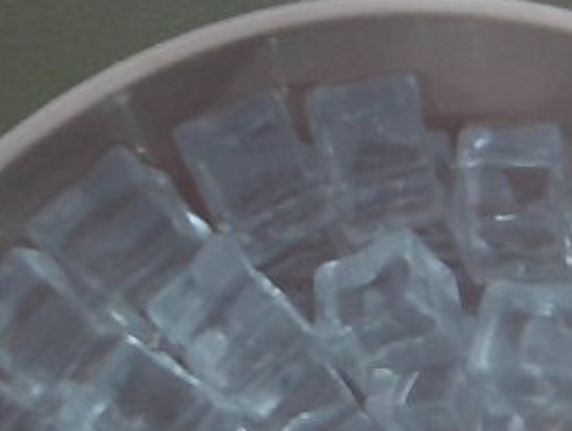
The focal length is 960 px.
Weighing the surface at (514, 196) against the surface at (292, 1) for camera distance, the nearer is the surface at (514, 196).
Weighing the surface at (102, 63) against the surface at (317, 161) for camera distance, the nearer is the surface at (317, 161).
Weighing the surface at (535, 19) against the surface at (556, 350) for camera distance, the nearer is the surface at (535, 19).
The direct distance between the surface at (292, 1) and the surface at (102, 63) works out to 2 inches.
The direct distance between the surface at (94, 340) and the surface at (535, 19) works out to 4 inches.
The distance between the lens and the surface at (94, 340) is 7 inches.
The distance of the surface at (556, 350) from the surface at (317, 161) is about 2 inches.
